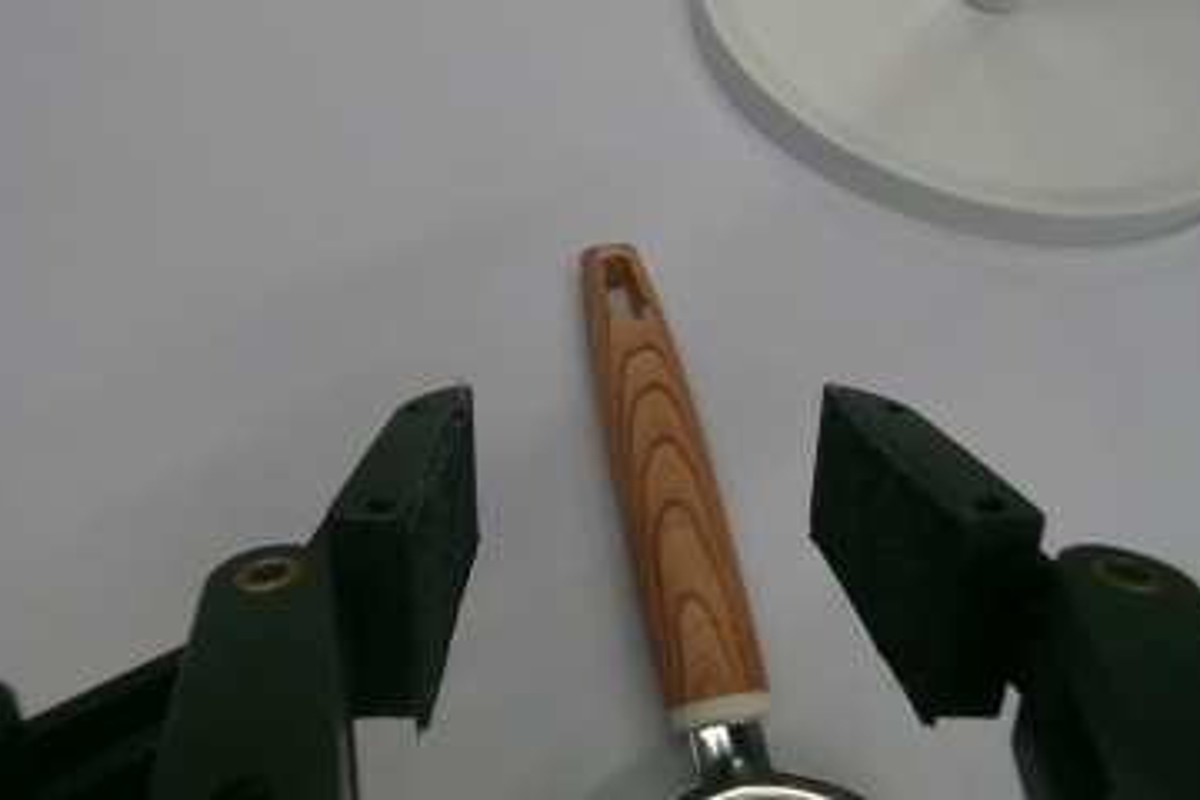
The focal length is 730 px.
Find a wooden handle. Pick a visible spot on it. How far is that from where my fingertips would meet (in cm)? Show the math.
Where the fingertips would meet: pixel (632, 448), depth ≈ 11.4 cm
Wooden handle: pixel (695, 605), depth ≈ 14.2 cm
Forward = object depth - fingertip depth = 14.2 - 11.4 = 2.8 cm
Right of the fingertips ≈ 1.5 cm
Down from the fingertips ≈ 3.3 cm
Straight-line distance = sqrt(forward^2 + right^2 + down^2) = sqrt(2.8^2 + 1.5^2 + 3.3^2) = 4.6 cm
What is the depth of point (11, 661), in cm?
15.0
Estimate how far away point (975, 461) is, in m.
0.080
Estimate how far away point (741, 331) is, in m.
0.196
